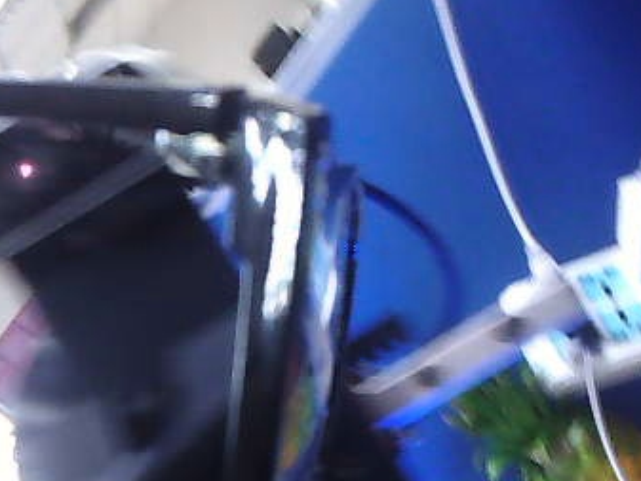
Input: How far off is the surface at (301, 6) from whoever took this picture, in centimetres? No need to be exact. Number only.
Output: 693
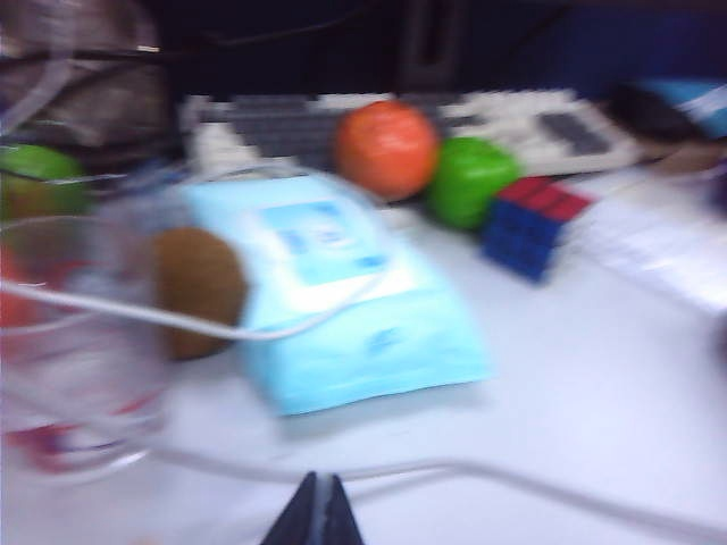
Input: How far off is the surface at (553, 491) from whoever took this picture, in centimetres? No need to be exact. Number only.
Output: 25
